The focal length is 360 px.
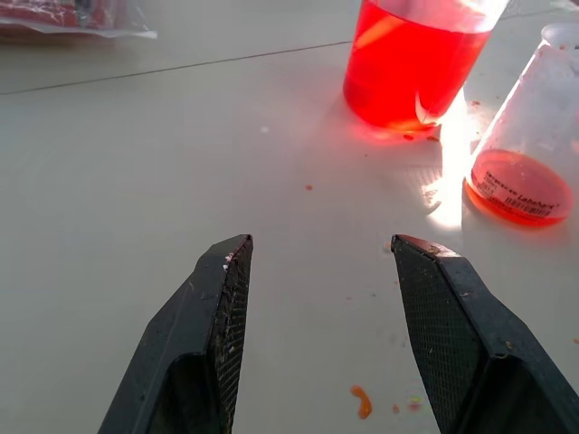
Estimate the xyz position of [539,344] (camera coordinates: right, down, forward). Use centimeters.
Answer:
(4.3, 2.2, 6.0)

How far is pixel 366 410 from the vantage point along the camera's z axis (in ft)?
0.389

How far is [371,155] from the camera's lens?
24.2 centimetres

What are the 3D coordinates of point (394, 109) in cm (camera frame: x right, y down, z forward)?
(7.5, -7.6, 25.0)

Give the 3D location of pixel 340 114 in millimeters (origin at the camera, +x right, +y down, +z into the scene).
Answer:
(40, -79, 272)

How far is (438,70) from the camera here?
227 millimetres

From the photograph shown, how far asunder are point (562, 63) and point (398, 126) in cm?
10.4

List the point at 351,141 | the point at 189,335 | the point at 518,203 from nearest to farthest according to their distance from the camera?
the point at 189,335 → the point at 518,203 → the point at 351,141

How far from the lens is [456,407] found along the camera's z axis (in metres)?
0.067

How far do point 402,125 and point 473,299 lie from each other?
0.215 meters

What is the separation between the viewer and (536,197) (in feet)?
0.656

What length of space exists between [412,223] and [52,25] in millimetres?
277

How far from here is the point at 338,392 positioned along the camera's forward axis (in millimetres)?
120

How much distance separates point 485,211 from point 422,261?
0.167 meters

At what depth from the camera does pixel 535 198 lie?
20.1cm

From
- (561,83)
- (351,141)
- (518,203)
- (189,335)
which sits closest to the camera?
(189,335)

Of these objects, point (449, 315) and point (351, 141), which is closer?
point (449, 315)

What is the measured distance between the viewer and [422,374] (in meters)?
0.083

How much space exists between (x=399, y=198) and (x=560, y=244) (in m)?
0.099

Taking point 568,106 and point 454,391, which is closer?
point 454,391

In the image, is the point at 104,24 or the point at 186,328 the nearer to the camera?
the point at 186,328

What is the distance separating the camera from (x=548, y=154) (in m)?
0.185
